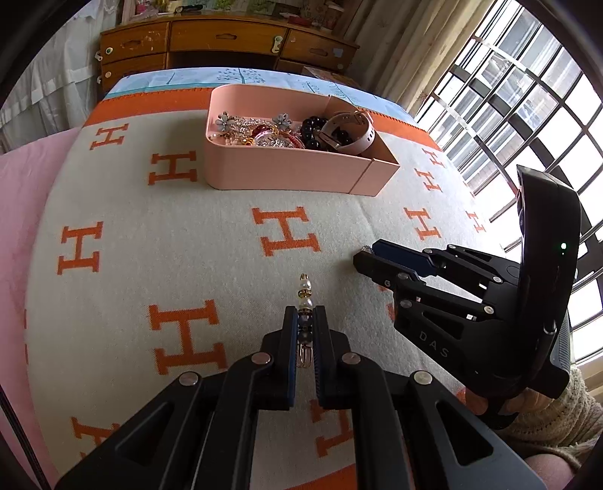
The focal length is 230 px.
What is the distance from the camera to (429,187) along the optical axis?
30.3 cm

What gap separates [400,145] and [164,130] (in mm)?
353

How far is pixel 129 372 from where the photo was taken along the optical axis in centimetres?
10.1

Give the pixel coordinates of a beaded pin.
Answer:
[305, 302]

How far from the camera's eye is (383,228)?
221 millimetres

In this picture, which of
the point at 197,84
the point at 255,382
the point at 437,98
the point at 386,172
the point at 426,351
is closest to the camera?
the point at 255,382

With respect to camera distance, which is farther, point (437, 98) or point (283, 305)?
point (437, 98)

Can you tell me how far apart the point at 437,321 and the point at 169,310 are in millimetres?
160

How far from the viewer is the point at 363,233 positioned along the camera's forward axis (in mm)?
208

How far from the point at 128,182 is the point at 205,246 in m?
0.103

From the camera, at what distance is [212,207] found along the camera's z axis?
0.173 metres

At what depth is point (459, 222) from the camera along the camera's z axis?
0.290 m

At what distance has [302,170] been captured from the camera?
18.5 centimetres

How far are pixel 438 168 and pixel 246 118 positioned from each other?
34.5 cm

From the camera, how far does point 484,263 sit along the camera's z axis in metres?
0.137

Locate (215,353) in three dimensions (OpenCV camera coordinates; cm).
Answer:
(-5.2, 6.0, 12.7)

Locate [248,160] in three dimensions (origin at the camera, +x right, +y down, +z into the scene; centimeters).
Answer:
(-3.9, -7.1, 16.2)

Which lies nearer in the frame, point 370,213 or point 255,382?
point 255,382
